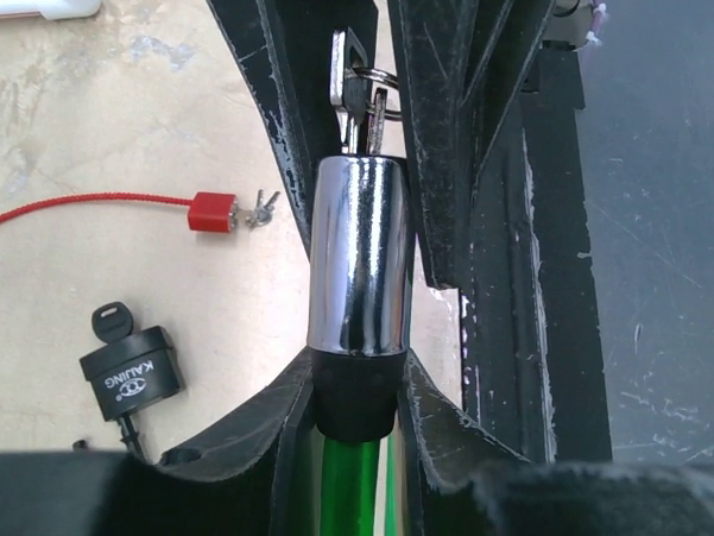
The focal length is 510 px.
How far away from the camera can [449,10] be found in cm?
8.1

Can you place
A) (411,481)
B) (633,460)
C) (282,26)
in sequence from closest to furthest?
(411,481), (282,26), (633,460)

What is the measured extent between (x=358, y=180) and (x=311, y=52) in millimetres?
29

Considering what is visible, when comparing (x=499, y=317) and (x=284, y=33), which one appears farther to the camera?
(x=499, y=317)

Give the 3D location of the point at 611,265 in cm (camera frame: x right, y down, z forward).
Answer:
(21.3, -0.2, 41.2)

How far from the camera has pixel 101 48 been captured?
1.527ft

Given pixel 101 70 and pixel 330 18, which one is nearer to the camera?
pixel 330 18

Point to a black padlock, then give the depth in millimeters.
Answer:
(131, 370), 351 millimeters

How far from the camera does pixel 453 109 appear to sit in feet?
0.294

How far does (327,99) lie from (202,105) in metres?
0.380

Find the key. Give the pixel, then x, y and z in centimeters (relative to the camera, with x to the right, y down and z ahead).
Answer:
(359, 96), at (0.1, -3.5, 10.6)

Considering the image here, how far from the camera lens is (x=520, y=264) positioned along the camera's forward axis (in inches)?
16.20

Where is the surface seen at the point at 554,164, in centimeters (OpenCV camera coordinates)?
(17.5, -9.1, 44.0)

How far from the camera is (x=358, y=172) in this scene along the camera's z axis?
0.314ft

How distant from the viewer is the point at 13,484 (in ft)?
0.111

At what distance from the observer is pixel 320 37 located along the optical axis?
0.345 feet

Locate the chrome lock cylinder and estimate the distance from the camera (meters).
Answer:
[359,251], 0.098 meters

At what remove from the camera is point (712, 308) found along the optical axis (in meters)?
0.403

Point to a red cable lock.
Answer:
[212,212]

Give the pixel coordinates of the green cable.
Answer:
[351,494]

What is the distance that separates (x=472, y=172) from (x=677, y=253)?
1.294 feet

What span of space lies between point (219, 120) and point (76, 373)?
23.0cm
